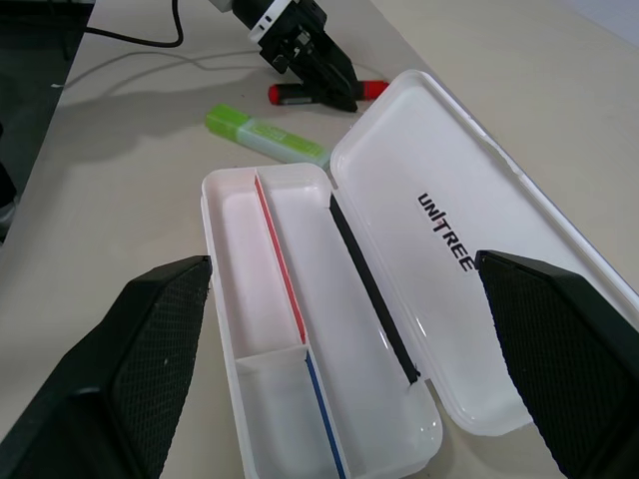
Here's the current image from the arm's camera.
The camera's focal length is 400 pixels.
Would you say the spot at pixel (75, 172) is behind the spot at pixel (537, 239), depth-wise, from the camera's view? Reply YES or NO.
Answer: YES.
Tell me the distance from the viewpoint to the spot at pixel (437, 94). Round it.
Answer: 9 in, roughly.
Let me know the depth of the spot at pixel (312, 431). Round it.
Answer: Maybe 7 in.
